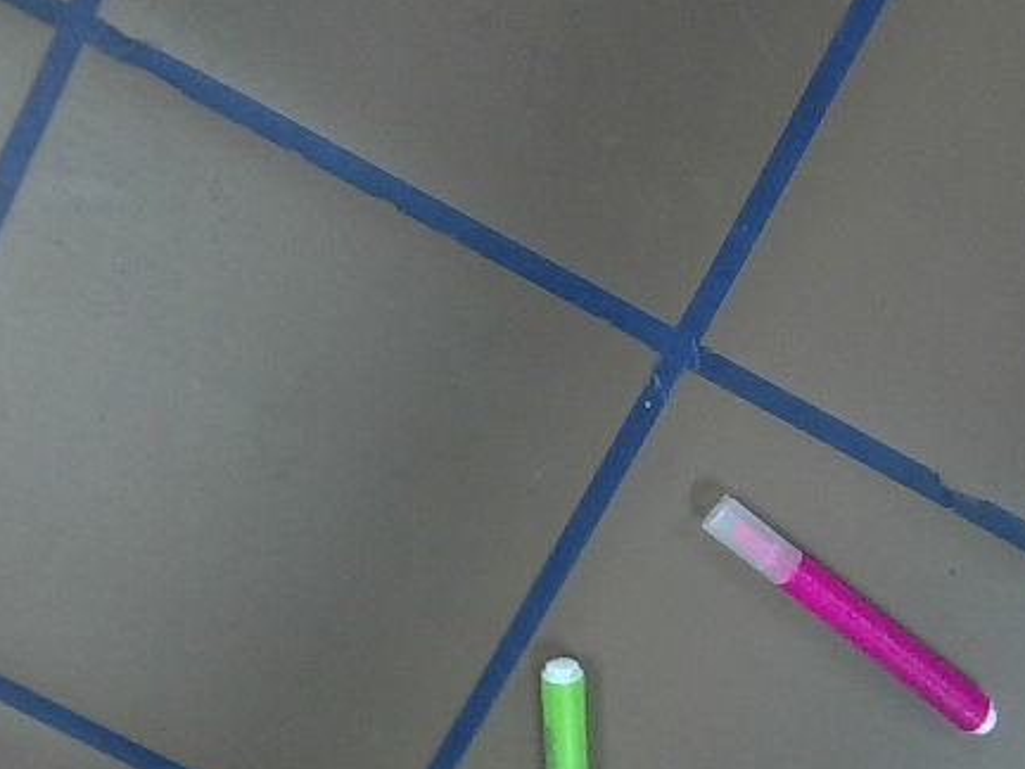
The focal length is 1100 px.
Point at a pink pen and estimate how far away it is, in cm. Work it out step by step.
Pixel: (731, 523)
Opposite edges: (713, 508), (994, 726)
Apparent size = sqrt((994 - 713)**2 + (726 - 508)**2) = 356 px
True size ~ 13.2 cm
Distance = focal length * true size / apparent size = 1100 * 13.2 / 356 = 40.8 cm
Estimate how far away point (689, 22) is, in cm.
37.5
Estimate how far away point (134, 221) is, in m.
0.39
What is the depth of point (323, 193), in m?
0.39
